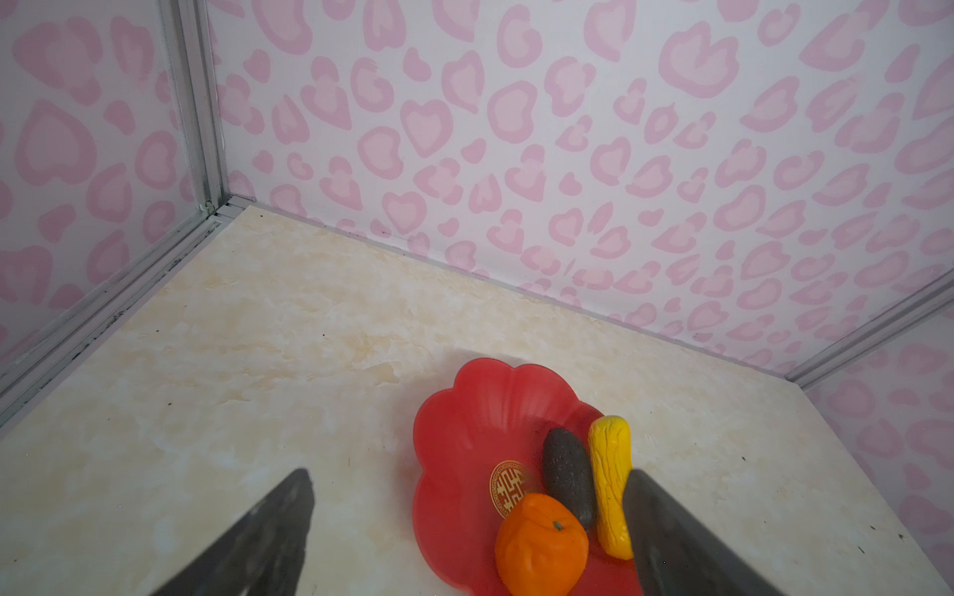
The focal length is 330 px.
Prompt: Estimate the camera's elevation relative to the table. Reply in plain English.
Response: The camera is 0.347 m above the table.

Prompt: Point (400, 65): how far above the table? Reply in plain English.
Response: Point (400, 65) is 0.240 m above the table.

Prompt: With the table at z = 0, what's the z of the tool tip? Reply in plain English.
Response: The fingertips are 0.251 m off the table.

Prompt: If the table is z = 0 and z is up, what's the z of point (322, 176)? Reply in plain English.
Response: Relative to the table, the height of point (322, 176) is 0.061 m.

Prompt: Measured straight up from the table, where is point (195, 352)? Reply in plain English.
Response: Measured up from the table, point (195, 352) is at 0.000 m.

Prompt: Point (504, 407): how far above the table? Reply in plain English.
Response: Point (504, 407) is 0.017 m above the table.

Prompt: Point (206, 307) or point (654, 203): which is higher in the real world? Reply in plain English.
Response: Of point (206, 307) and point (654, 203), point (654, 203) is higher.

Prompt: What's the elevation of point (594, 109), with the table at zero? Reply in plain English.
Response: Measured up from the table, point (594, 109) is at 0.280 m.

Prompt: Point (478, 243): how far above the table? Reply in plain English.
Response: Measured up from the table, point (478, 243) is at 0.041 m.

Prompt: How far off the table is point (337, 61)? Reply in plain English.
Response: Relative to the table, the height of point (337, 61) is 0.216 m.

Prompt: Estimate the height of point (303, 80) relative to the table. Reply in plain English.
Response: Relative to the table, the height of point (303, 80) is 0.181 m.

